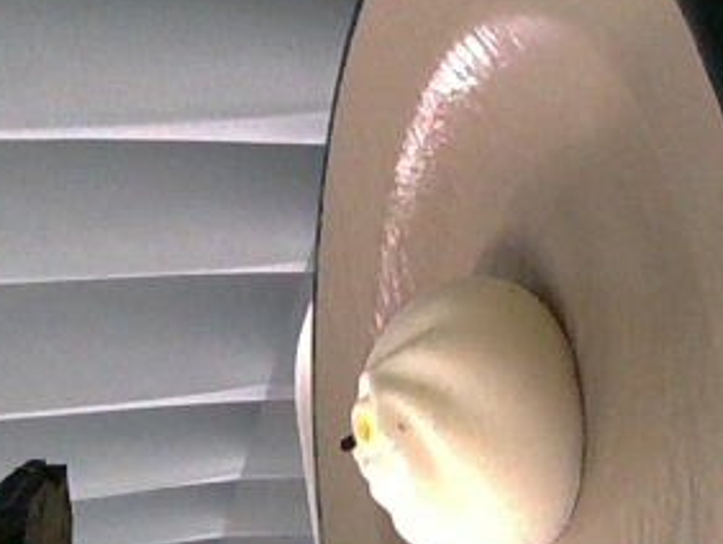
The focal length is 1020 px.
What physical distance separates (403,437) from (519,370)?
0.024 meters

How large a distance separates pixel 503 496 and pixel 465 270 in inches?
2.72

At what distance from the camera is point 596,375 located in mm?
185

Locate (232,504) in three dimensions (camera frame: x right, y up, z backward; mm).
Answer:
(-111, -199, -878)

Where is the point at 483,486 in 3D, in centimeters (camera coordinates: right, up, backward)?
(2.2, -3.8, -18.4)

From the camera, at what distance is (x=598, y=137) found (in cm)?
17.5

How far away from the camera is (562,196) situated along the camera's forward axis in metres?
0.193

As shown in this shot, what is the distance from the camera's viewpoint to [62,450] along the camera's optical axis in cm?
73.3

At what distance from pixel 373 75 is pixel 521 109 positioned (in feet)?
0.204

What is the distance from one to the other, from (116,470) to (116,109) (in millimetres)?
431

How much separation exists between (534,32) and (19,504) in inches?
5.16

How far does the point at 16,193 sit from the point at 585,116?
0.366m

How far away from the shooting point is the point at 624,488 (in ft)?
0.570

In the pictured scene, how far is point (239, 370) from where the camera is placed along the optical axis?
0.666 metres

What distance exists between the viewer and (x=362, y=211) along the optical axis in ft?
0.913

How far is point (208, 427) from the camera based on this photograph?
0.760 meters

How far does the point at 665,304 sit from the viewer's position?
6.35 inches

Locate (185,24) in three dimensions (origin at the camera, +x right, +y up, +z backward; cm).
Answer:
(-6.8, 9.7, -39.8)
